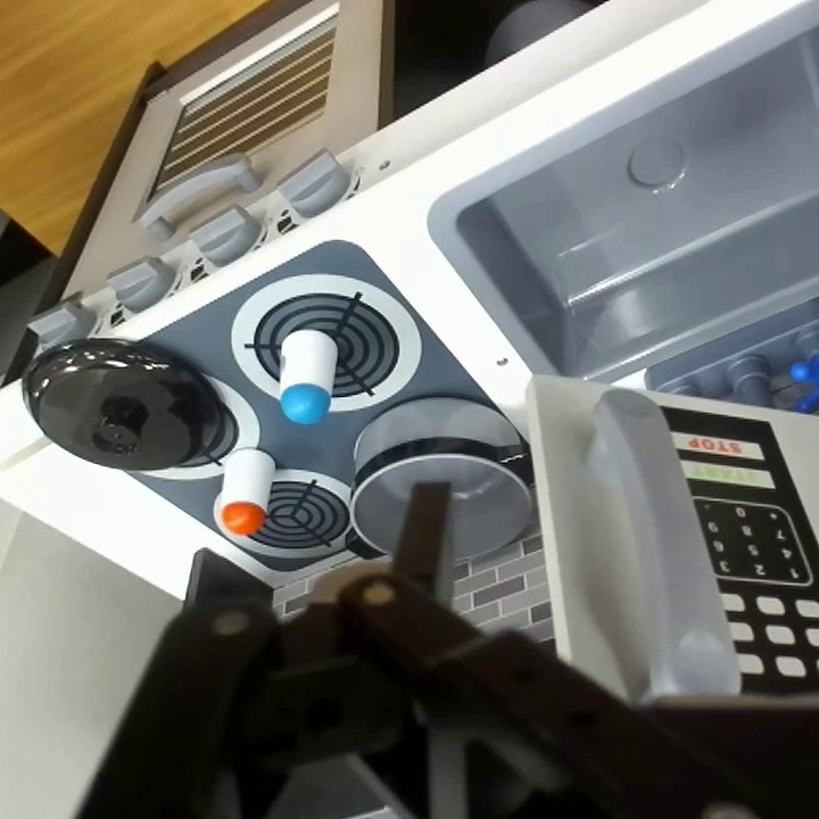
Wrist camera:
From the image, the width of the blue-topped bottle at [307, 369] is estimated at 3.3 cm.
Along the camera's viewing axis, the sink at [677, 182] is 54.6 cm out.
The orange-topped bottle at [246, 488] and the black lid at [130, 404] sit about 9.4 cm from each other.
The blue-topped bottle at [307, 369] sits 50.6 cm from the camera.
